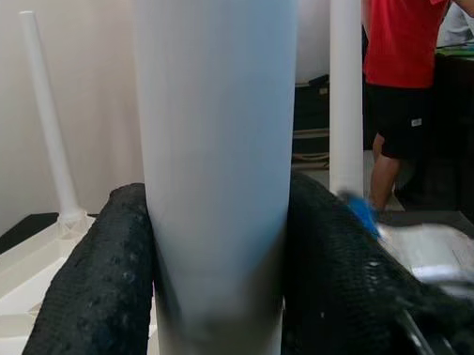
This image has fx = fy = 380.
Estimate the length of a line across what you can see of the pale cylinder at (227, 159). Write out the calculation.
Actual size ≈ 2.8 cm
Edges: (144, 159), (290, 159)
Size in the image = 290 − 144 = 146 px
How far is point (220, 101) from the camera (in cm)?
6.3
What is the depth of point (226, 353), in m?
0.080
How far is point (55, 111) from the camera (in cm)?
55.5
